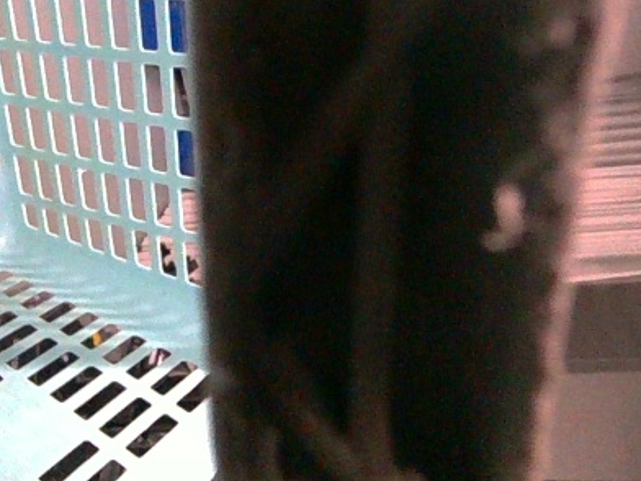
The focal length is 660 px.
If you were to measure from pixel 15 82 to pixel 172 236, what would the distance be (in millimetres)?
115

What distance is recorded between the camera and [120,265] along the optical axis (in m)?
0.323

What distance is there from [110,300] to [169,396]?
0.221ft

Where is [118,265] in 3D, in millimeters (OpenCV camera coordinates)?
(-102, 13, 324)

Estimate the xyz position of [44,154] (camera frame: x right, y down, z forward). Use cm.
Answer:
(-14.0, -4.3, 31.9)

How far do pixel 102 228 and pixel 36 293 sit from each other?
1.96 inches

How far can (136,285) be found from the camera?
31.9cm

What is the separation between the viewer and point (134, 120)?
0.909 ft

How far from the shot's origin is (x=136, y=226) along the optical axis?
306mm

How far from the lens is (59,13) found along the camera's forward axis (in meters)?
0.272

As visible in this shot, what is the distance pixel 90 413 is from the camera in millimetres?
264

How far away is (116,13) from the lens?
0.264 metres

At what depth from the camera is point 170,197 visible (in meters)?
0.284

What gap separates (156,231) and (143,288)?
32 mm

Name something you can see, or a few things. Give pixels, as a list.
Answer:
- brown handle [393,193]
